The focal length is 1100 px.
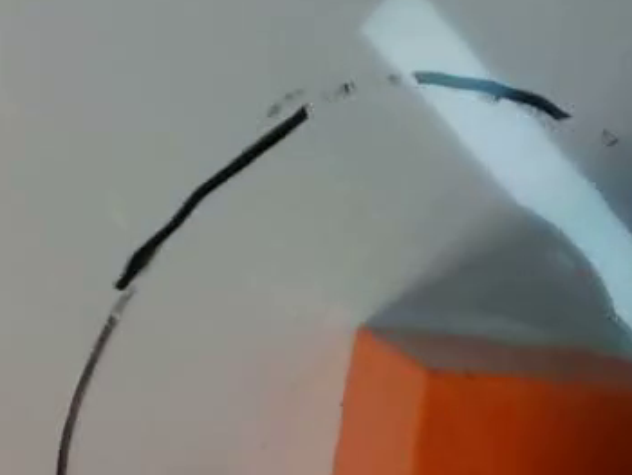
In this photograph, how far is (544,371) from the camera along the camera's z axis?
0.167 meters

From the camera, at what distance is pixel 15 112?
0.646ft

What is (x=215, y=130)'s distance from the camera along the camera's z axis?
201mm

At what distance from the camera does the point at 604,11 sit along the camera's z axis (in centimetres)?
21.1

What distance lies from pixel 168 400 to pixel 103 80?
0.059 m

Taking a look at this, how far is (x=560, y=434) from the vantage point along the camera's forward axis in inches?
6.03

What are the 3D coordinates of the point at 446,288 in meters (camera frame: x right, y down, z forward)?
(0.025, 0.009, 0.207)

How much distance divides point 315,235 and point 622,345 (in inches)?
2.48

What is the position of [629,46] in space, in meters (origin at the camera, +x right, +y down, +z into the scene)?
(0.059, -0.036, 0.212)

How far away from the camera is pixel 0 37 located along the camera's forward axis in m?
0.197

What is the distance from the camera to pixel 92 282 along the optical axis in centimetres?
19.9

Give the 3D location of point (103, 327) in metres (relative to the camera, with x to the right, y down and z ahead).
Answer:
(-0.038, 0.016, 0.199)

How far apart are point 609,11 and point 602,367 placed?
0.070m

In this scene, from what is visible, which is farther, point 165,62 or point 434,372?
point 165,62

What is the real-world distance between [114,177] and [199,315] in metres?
0.029

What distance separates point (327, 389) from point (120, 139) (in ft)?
0.194

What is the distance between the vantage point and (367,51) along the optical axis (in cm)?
20.5

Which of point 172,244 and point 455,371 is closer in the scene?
point 455,371

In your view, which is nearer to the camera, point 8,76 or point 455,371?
point 455,371

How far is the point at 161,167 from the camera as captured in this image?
20.0cm

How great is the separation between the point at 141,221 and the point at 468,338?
6.3cm
